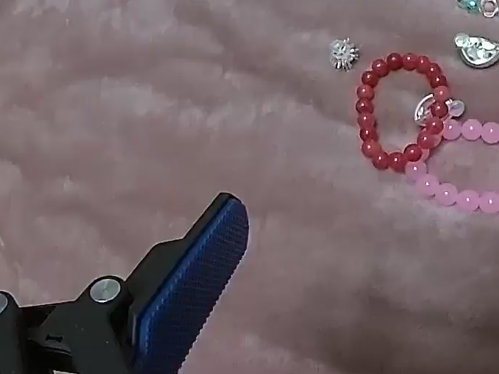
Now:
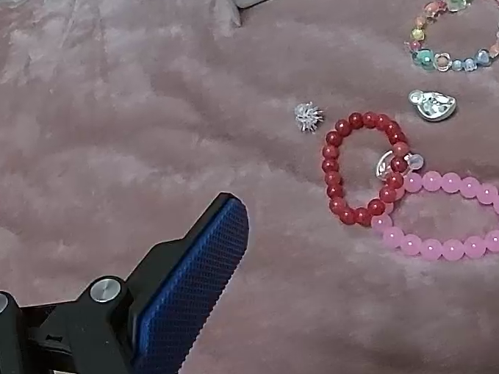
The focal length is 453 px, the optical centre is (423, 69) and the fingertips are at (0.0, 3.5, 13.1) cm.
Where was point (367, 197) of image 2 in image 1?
[403, 141]
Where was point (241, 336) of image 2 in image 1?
[254, 286]
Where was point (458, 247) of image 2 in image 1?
[497, 200]
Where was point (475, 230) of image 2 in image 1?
out of view
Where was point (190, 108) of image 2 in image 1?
[214, 39]
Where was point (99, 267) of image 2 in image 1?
[106, 208]
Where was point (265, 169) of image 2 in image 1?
[291, 106]
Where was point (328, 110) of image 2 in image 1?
[364, 48]
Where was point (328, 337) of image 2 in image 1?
[348, 290]
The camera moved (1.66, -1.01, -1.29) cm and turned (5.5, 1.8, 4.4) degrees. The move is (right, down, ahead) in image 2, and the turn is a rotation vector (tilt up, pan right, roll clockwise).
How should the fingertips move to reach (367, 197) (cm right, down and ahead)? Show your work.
Match in image 1: (403, 141)
Lens distortion: small
Corrected for the turn = (403, 141) rotated by (-5.5, -1.8, -4.4) degrees = (396, 188)
Disparity in x = 396 - 367 = 29 px
Pixels from centre = 396 - 423 = -27 px
Depth = (focal length * move right - pixels from centre * move ahead) / disparity = (453 * 1.66 - (-27) * (-1.29)) / 29 = (751.98 - 34.83) / 29 = 717.15 / 29 = 24.7 cm
Right of the camera: about -3.1 cm
Down from the camera: about 7.2 cm
Offset = (right, down, depth) - fingertips = (-3.1, 7.2, 24.7) - (0.0, 3.5, 13.1) = (-3.1, 3.7, 11.6) cm
If I closed now, would that point be between the fingertips? no
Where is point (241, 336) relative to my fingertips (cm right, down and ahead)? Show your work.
Match in image 1: (254, 286)
Lens distortion: too large to triangulate
Estimated depth: about 20.5 cm
Right of the camera: about -10.1 cm
Down from the camera: about 14.9 cm
Offset = (right, down, depth) - fingertips = (-10.1, 14.9, 20.5) - (0.0, 3.5, 13.1) = (-10.1, 11.4, 7.4) cm
If I closed now, would that point be between the fingertips? no
